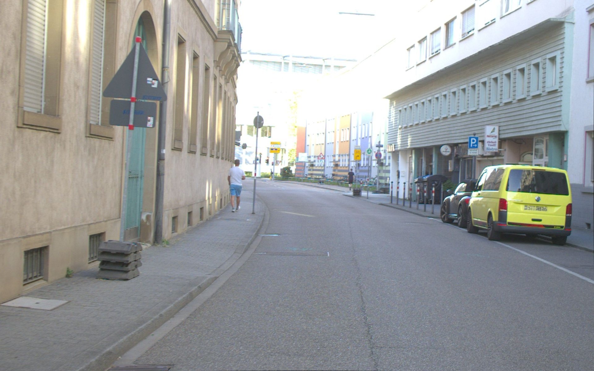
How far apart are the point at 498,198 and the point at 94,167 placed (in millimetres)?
14867

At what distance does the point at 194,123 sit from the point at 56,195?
10.2 metres

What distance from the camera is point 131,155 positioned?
53.0 feet

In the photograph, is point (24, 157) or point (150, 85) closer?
point (24, 157)

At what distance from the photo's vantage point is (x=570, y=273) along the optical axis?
1767cm

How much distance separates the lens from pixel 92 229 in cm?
1397

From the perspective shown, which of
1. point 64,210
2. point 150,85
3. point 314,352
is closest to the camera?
point 314,352

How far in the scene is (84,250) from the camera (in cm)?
1356

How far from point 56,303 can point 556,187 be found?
668 inches

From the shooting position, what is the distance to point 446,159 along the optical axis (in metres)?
54.3

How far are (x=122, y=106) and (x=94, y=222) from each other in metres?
1.62

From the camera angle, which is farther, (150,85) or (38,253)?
(150,85)

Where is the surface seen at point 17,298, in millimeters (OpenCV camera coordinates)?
(-2858, 1191, 10911)

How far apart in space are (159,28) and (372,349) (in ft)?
33.6

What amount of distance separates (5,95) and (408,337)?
178 inches

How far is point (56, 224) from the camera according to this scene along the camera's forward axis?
1232cm

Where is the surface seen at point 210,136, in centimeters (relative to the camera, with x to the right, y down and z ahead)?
(-206, -109, 2576)

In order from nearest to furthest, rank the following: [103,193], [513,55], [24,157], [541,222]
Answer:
[24,157]
[103,193]
[541,222]
[513,55]

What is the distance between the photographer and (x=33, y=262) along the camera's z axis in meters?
11.7

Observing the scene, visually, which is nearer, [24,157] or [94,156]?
[24,157]

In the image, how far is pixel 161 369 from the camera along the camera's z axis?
27.4 ft

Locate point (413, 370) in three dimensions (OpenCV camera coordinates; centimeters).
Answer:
(94, 148, 838)

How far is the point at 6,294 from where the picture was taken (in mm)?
10516
